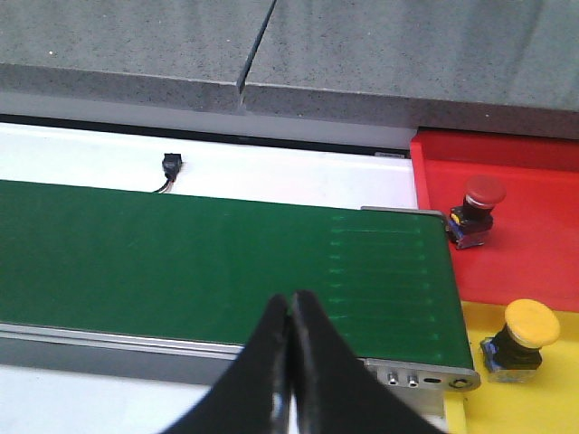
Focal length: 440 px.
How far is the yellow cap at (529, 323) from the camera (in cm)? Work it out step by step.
Real size ≈ 3.7 cm
Edge pixels: (507, 323), (559, 323)
Apparent size = 559 − 507 = 52 px
Depth = focal length × real size ÷ apparent size = 440 × 3.7 ÷ 52 = 31.3 cm
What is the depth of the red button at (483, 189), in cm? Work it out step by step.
Real size ≈ 3.6 cm
Edge pixels: (466, 189), (505, 189)
Apparent size = 505 − 466 = 39 px
Depth = focal length × real size ÷ apparent size = 440 × 3.6 ÷ 39 = 40.6 cm
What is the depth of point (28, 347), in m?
0.348
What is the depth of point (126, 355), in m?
0.344
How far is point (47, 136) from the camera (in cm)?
60.4
